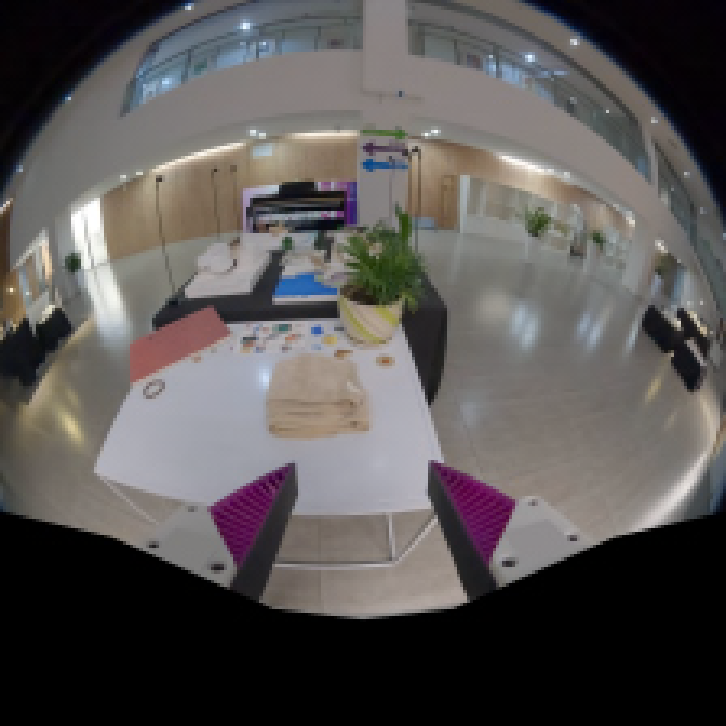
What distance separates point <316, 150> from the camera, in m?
4.49 metres.
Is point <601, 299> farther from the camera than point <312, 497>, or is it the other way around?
Point <601, 299>.
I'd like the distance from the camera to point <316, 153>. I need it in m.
4.54 metres.
